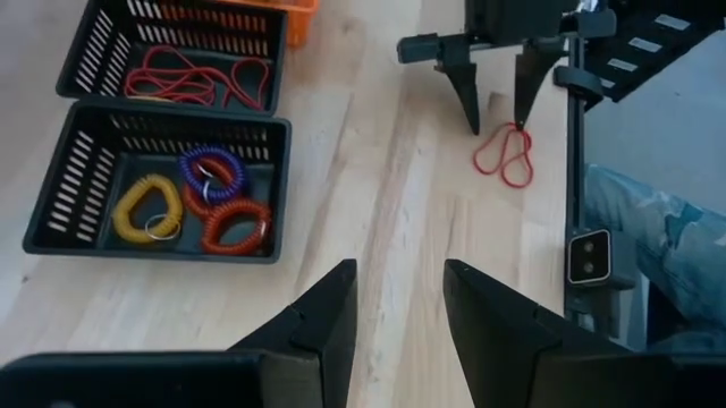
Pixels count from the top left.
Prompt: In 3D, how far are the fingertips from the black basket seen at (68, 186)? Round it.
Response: 26 centimeters

